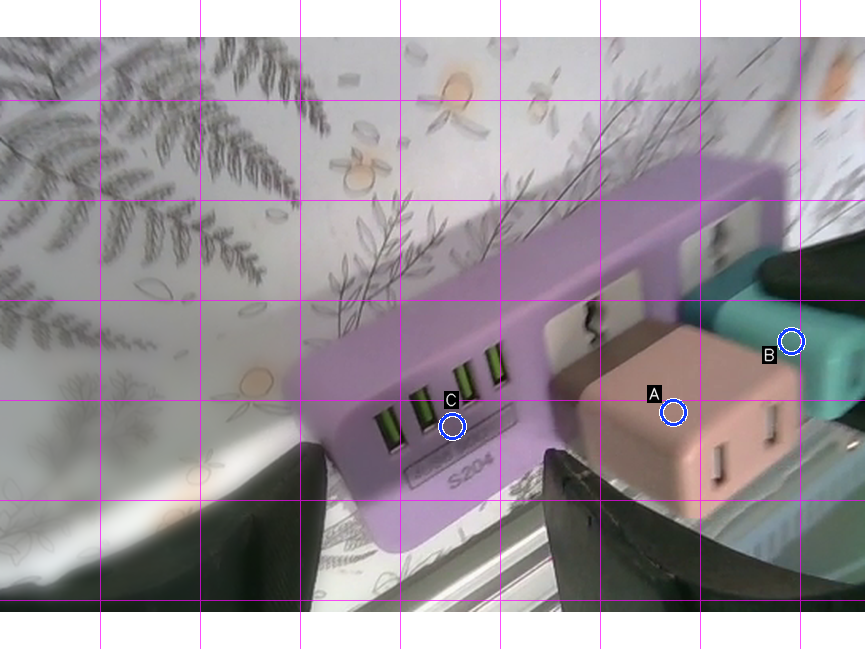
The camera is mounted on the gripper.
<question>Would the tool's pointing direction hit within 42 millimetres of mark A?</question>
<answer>No.</answer>
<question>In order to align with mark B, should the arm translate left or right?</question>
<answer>right</answer>
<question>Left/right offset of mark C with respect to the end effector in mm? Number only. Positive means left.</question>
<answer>-5</answer>
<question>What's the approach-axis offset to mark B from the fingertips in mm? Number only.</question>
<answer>24</answer>
